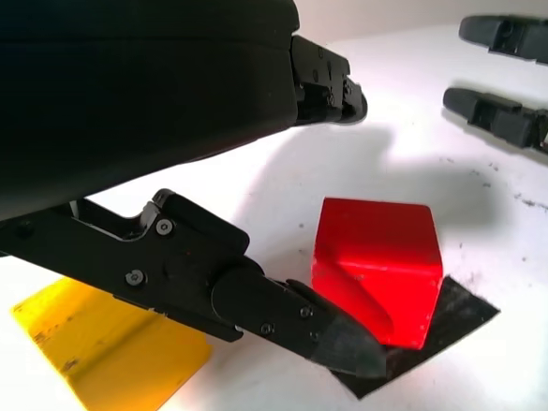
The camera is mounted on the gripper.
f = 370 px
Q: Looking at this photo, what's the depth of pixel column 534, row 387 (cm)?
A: 15.3 centimeters, roughly.
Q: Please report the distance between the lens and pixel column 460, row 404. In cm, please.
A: It's roughly 14.8 centimeters from the lens.
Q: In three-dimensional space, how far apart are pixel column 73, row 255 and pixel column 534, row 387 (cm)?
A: approx 18.0 centimeters
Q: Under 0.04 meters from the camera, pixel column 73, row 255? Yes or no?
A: no
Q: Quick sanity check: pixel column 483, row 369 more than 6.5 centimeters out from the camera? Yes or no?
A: yes
